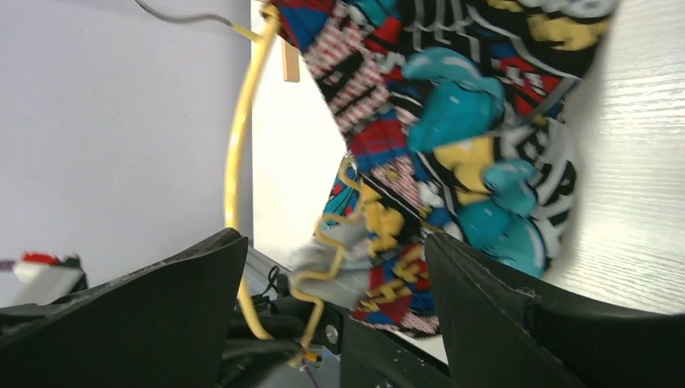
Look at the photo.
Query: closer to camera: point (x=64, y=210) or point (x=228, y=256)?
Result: Of point (x=64, y=210) and point (x=228, y=256), nearest the camera position is point (x=228, y=256).
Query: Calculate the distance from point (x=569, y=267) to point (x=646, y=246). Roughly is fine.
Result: As the crow flies, point (x=569, y=267) to point (x=646, y=246) is 53 millimeters.
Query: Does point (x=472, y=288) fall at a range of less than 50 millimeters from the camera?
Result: no
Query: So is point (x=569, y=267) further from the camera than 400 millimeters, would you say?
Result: no
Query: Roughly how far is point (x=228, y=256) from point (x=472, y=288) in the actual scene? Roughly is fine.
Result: The estimated distance from point (x=472, y=288) to point (x=228, y=256) is 83 millimeters.
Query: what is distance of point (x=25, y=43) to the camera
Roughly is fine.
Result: Point (x=25, y=43) sits 547 millimeters from the camera.
